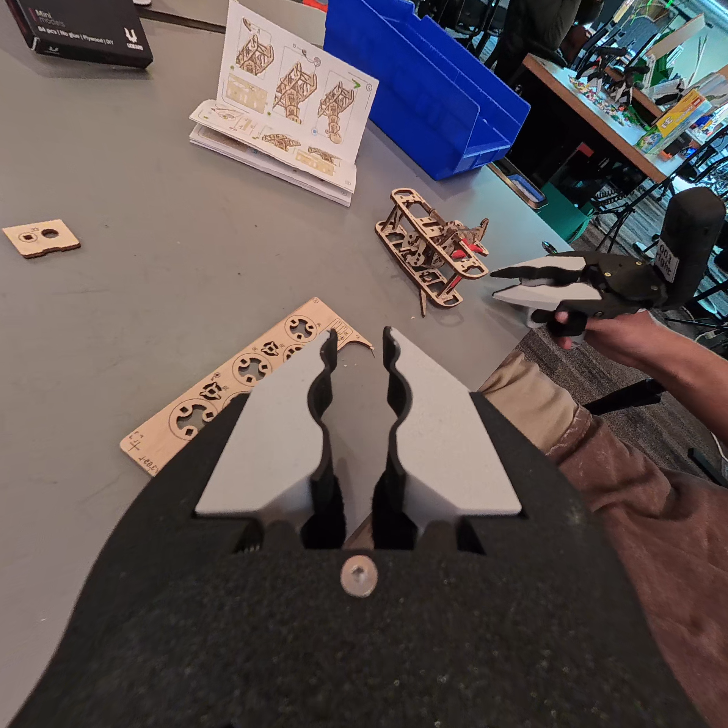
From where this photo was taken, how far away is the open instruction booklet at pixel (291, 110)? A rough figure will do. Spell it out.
three hundred fifty-five millimetres
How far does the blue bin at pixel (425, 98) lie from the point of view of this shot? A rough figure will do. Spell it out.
four hundred nine millimetres
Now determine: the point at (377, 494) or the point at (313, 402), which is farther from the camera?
the point at (377, 494)
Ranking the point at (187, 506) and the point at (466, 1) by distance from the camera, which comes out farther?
the point at (466, 1)
